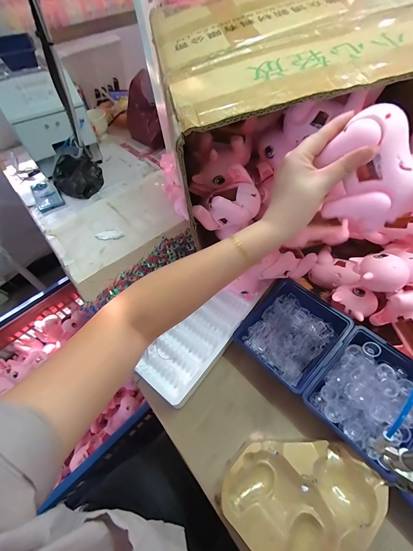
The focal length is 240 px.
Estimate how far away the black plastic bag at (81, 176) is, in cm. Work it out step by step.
Opposite edges: (52, 177), (103, 177)
True size: about 17.2 cm
Size in pixels = 103 - 52 = 51 px
Distance from the camera = focal length * true size / size in pixels = 240 * 17.2 / 51 = 80.9 cm
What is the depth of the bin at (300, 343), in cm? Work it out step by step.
Opposite edges: (320, 299), (264, 367)
True size: about 16.2 cm
Size in pixels = sqrt((320 - 264)^2 + (367 - 299)^2) = 88 px
Distance from the camera = focal length * true size / size in pixels = 240 * 16.2 / 88 = 44.2 cm
